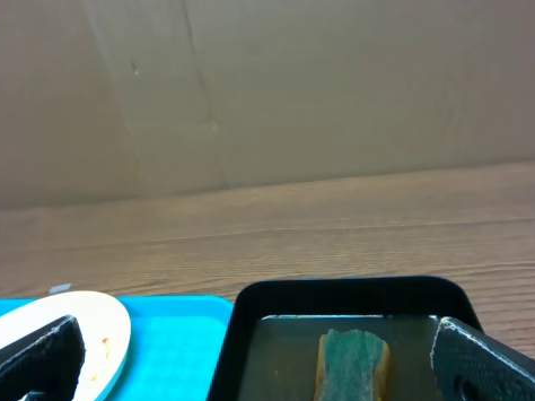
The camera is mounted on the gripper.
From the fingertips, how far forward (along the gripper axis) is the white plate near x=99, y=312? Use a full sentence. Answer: Only counting the approach direction, the white plate near x=99, y=312 is forward of the fingertip plane by 8.6in.
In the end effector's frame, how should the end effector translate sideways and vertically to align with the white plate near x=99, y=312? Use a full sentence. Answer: In the gripper frame, pointing the fingers straight at the white plate near x=99, y=312 calls for a shift of 6.3in left and 7.3in down.
